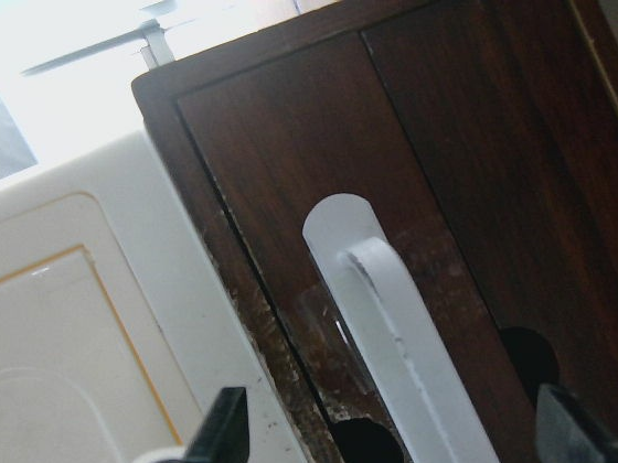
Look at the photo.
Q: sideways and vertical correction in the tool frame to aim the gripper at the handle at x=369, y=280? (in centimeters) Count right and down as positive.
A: -0.7, -2.9
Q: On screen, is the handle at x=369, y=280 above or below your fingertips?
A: above
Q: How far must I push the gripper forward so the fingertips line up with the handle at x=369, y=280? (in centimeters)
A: 2.1
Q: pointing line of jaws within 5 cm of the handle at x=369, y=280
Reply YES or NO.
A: YES
